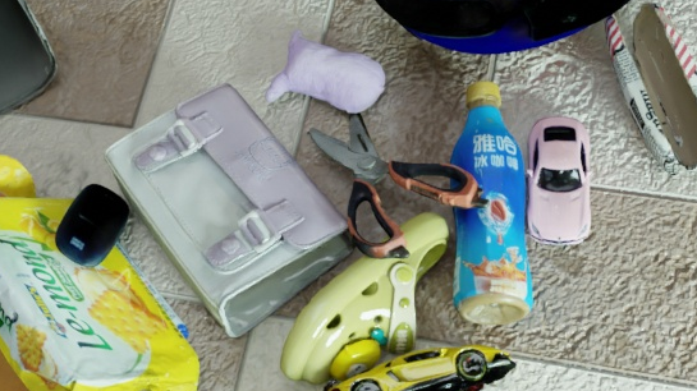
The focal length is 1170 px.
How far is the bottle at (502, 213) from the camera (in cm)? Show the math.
Endpoints: (487, 80), (493, 325)
Actual size ≈ 21.3 cm
Size in pixels = √((493 - 487)² + (325 - 80)²) = 245 px
Depth = focal length × actual size / size in pixels = 1170 × 21.3 / 245 = 101.7 cm
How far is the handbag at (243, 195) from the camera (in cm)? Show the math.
Endpoints: (164, 112), (299, 292)
Actual size ≈ 20.1 cm
Size in pixels = √((299 - 164)² + (292 - 112)²) = 225 px
Depth = focal length × actual size / size in pixels = 1170 × 20.1 / 225 = 104.5 cm
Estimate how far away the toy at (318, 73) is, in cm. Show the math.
Endpoints: (283, 67), (378, 99)
Actual size ≈ 9.5 cm
Size in pixels = √((378 - 283)² + (99 - 67)²) = 100 px
Depth = focal length × actual size / size in pixels = 1170 × 9.5 / 100 = 111.2 cm
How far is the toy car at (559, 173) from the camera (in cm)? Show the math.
Endpoints: (559, 117), (559, 245)
Actual size ≈ 11.2 cm
Size in pixels = 245 - 117 = 128 px
Depth = focal length × actual size / size in pixels = 1170 × 11.2 / 128 = 102.4 cm
